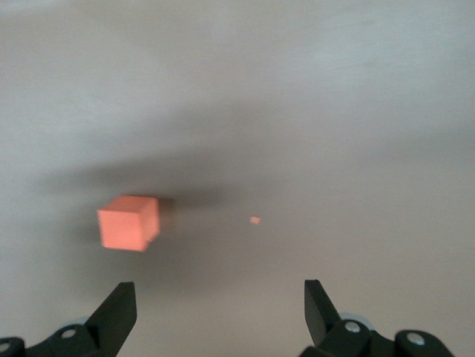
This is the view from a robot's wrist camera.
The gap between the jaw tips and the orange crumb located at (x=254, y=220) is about 28.0 centimeters.
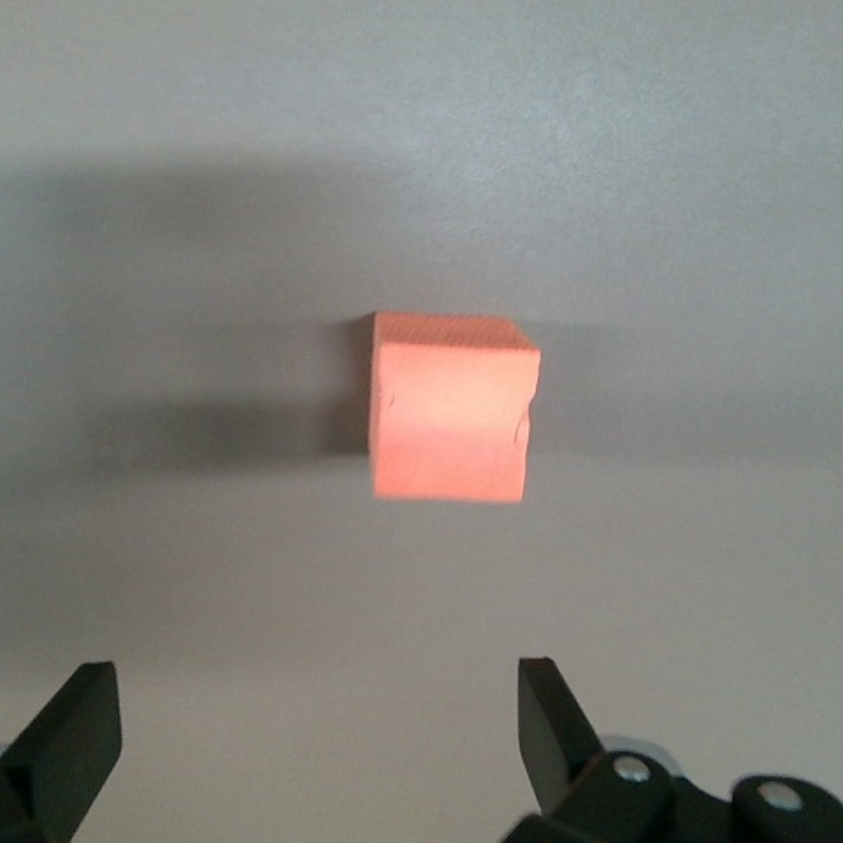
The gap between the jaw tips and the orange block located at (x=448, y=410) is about 11.8 centimeters.
